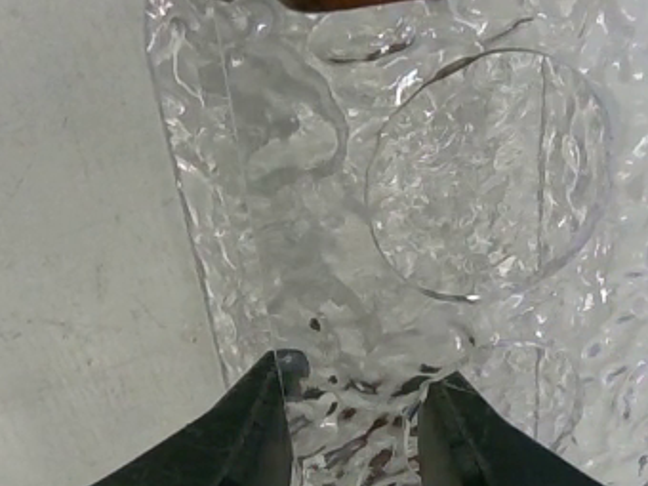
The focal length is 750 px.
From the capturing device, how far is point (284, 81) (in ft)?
0.353

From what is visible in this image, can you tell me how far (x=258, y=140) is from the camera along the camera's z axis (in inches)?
4.37

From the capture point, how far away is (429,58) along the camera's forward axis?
4.36 inches

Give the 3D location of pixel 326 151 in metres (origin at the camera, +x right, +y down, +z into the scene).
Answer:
(0.001, -0.013, 0.113)

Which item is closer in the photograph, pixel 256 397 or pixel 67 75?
pixel 256 397

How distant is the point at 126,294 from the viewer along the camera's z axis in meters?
0.195

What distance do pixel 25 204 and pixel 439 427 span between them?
11.9 centimetres

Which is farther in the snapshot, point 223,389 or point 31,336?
point 223,389

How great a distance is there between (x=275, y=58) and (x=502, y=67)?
0.036m

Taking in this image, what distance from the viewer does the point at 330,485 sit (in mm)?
141

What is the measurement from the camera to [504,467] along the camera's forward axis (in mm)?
85

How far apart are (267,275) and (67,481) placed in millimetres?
133

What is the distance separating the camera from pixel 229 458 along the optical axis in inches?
3.57

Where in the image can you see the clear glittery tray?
(469, 168)

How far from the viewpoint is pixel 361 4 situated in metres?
0.087

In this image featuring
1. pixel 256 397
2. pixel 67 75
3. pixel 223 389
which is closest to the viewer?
pixel 256 397

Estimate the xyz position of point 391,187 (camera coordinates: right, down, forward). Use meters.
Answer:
(0.011, -0.009, 0.118)

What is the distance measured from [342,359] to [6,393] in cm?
11.5
